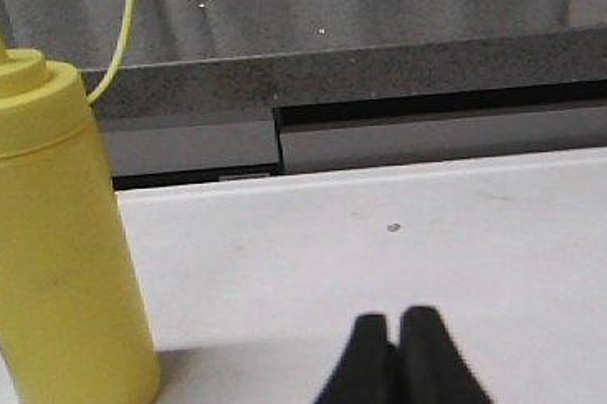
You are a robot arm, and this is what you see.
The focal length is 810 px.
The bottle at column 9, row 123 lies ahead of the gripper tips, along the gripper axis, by 7.6 inches.
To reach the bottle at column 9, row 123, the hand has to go left.
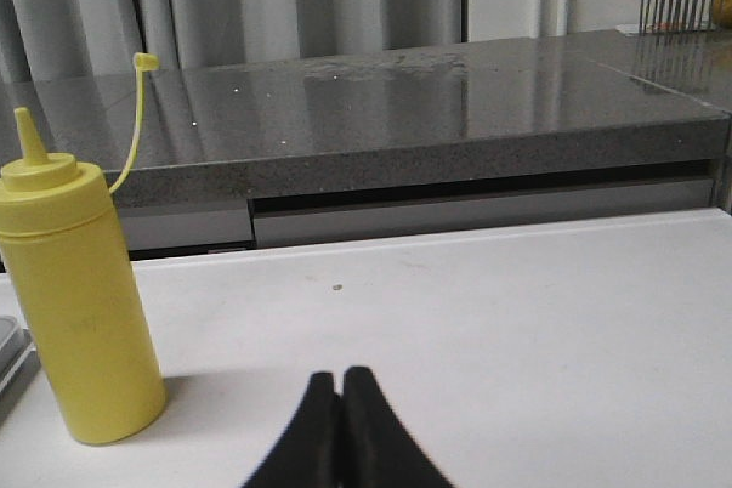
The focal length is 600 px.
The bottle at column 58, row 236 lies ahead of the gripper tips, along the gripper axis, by 7.6 inches.
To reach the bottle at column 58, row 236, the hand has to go left.
